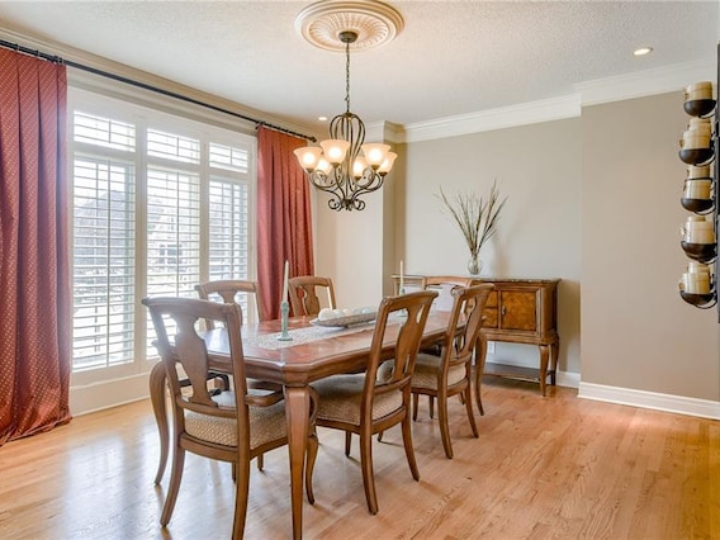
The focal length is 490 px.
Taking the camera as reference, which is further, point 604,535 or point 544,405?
point 544,405

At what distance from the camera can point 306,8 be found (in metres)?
2.77

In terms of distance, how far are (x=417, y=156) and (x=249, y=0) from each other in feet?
9.81

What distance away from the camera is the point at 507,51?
339cm

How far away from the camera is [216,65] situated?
3.64 meters

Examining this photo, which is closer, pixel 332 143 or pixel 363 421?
pixel 363 421

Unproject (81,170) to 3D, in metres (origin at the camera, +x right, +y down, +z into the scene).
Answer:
(-2.01, -0.72, 3.49)

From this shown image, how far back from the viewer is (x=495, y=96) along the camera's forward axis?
4413mm

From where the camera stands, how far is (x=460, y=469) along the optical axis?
8.90ft

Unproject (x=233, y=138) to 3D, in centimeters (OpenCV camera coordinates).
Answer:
(-122, -127, 470)

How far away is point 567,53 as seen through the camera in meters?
3.47

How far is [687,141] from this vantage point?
2187mm

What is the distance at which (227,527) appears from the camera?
6.90 ft

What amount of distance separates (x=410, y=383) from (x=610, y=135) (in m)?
2.89

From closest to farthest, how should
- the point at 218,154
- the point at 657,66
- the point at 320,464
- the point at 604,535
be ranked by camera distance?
the point at 604,535, the point at 320,464, the point at 657,66, the point at 218,154

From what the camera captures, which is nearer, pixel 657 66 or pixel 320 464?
pixel 320 464

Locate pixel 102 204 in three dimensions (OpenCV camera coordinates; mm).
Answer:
(-1932, -489, 3610)

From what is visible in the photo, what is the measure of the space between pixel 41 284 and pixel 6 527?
5.43ft

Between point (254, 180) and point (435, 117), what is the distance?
197cm

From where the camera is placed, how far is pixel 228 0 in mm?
2708

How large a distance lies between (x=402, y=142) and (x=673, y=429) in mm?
3688

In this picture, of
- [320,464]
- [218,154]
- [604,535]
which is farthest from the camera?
[218,154]

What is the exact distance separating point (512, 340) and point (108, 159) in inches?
142
